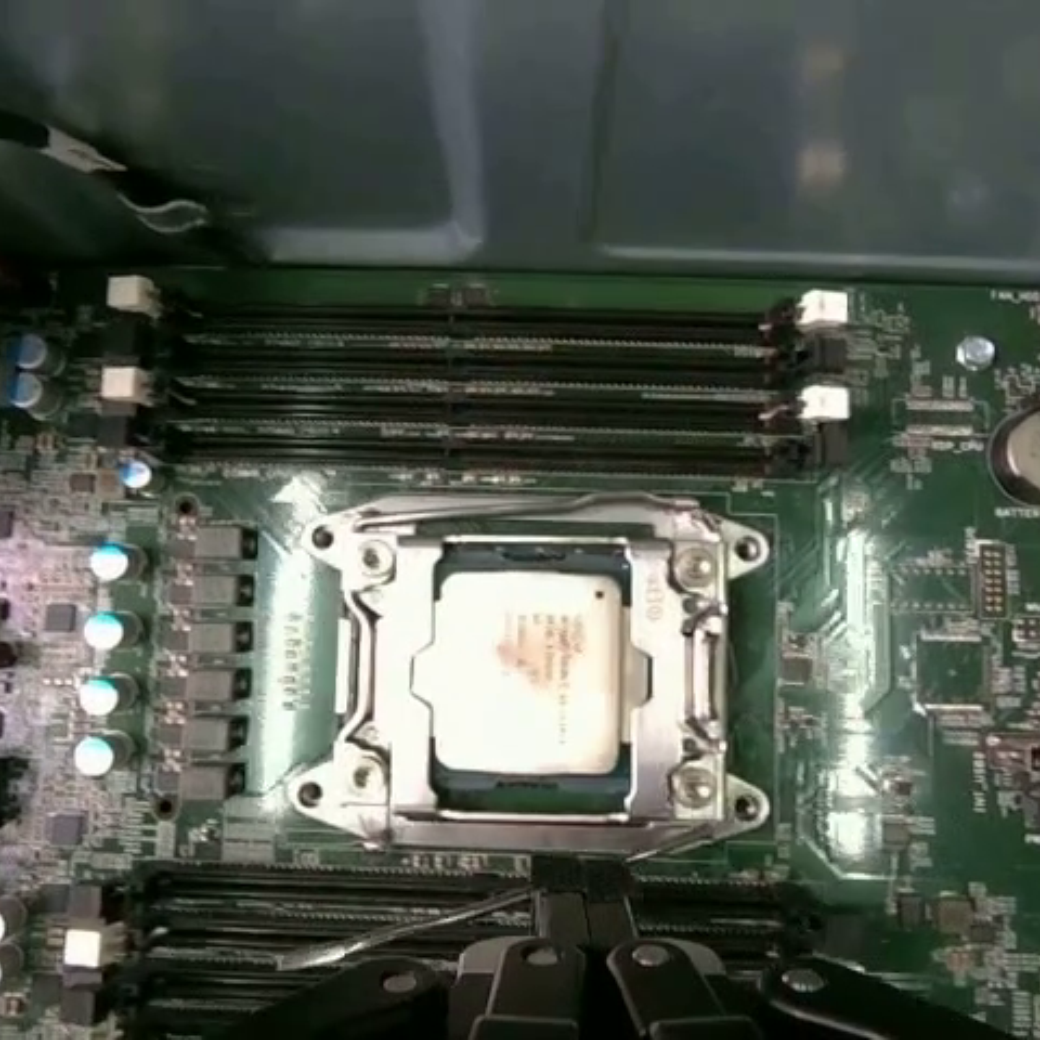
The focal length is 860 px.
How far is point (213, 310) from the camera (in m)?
0.20
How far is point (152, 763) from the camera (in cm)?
18.8
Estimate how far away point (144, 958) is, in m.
0.18
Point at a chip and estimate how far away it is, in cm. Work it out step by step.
Location: (521, 677)
Endpoints: (417, 673), (622, 673)
Apparent size = 622 − 417 = 205 px
True size ≈ 4.3 cm
Depth = focal length × true size / apparent size = 860 × 4.3 / 205 = 18.0 cm
